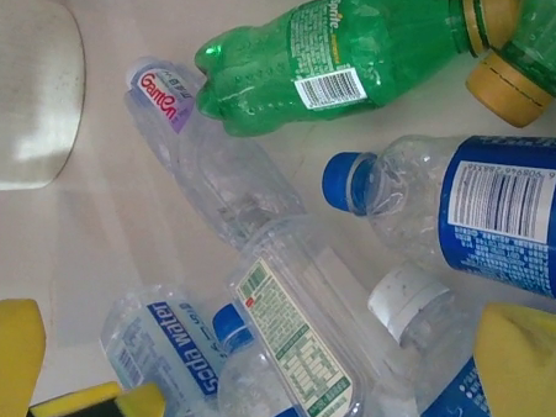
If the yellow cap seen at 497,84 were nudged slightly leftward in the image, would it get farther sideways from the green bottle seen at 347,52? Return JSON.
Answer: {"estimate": "no"}
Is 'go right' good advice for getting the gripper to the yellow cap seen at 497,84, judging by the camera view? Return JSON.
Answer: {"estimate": "yes"}
